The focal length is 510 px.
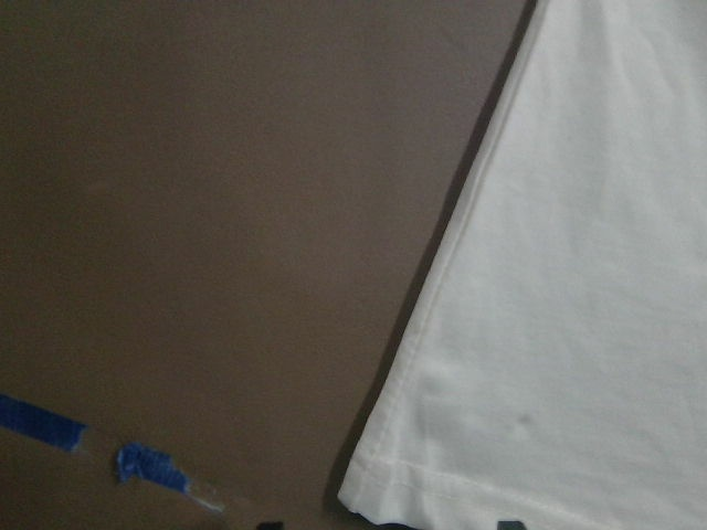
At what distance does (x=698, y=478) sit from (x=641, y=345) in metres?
0.06

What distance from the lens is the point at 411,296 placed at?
0.17 metres

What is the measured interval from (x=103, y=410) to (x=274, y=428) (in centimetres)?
5.5

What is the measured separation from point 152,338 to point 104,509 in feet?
0.19

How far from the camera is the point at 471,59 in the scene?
0.17 m

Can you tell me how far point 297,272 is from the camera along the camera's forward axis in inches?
6.71

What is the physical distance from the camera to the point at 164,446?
168mm

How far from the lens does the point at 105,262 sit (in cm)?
16.5

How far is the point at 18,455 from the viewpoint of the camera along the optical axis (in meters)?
0.16

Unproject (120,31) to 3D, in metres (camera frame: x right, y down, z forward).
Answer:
(-0.074, -0.075, 0.163)

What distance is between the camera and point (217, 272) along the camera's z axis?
0.17 meters

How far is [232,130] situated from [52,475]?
0.410 ft

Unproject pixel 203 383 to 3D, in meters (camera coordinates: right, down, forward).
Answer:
(-0.049, 0.038, 0.169)

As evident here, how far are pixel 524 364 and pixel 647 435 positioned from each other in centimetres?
5.4

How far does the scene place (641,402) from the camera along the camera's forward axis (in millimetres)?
184

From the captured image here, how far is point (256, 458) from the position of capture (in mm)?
171

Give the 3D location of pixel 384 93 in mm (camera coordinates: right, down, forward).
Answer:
(10, -58, 171)

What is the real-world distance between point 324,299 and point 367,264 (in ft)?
0.06
